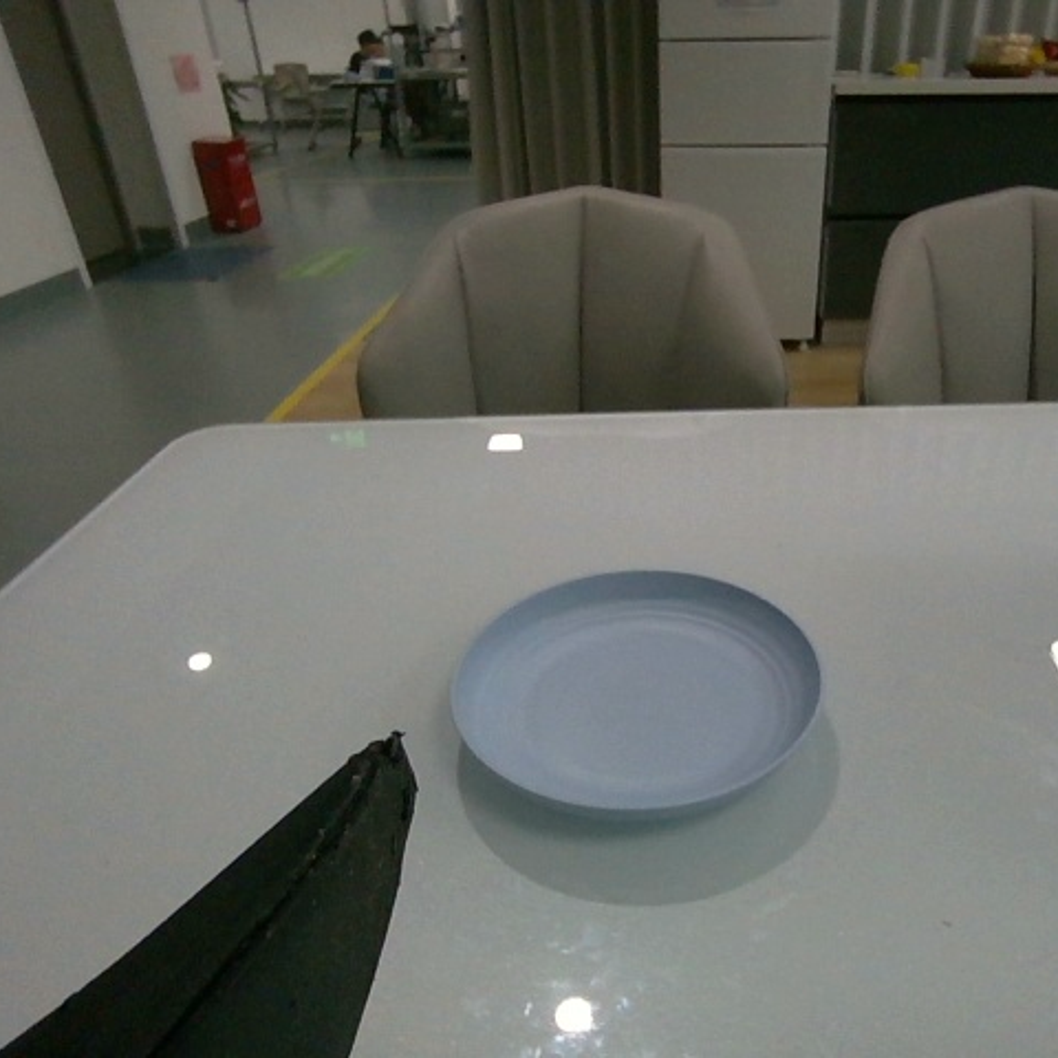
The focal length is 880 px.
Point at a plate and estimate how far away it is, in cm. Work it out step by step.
Location: (624, 695)
Opposite edges: (452, 694), (818, 694)
Size in pixels = 818 − 452 = 366 px
Physical size ≈ 19.2 cm
Depth = focal length × physical size ÷ size in pixels = 880 × 19.2 ÷ 366 = 46.2 cm
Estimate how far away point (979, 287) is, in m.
1.008
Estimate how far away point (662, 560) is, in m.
0.624
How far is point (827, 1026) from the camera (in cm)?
33.1
